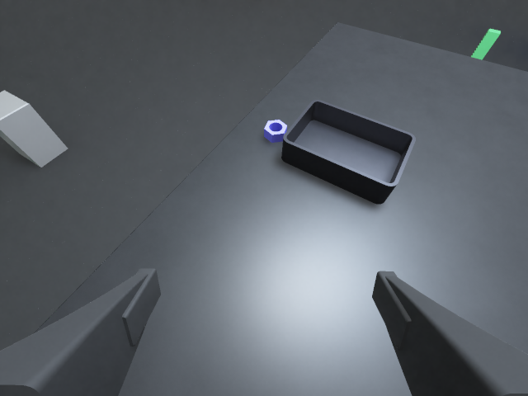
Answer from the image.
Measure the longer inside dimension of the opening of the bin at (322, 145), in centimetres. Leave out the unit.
15.1
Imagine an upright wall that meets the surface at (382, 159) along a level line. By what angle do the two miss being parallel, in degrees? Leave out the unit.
90
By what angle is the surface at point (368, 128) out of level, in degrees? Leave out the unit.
90
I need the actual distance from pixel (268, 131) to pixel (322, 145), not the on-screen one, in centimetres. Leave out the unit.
8.7
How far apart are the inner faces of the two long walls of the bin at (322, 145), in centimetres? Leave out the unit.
10.0
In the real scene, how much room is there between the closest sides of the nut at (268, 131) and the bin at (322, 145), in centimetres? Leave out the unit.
1.3
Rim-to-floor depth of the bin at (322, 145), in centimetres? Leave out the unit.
3.6
